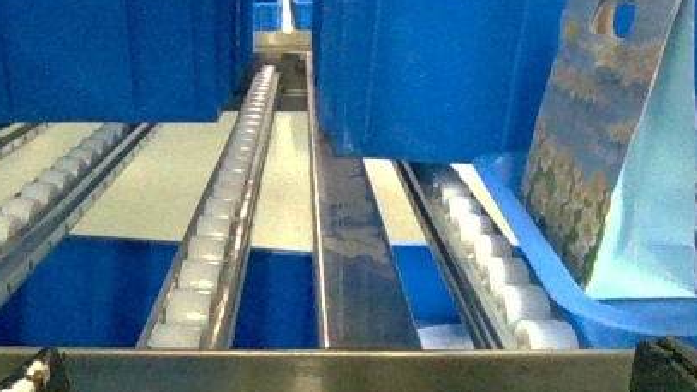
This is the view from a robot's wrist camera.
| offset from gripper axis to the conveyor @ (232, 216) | 53 millimeters to the left / 172 millimeters down |
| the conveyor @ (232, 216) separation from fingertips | 374 millimeters |
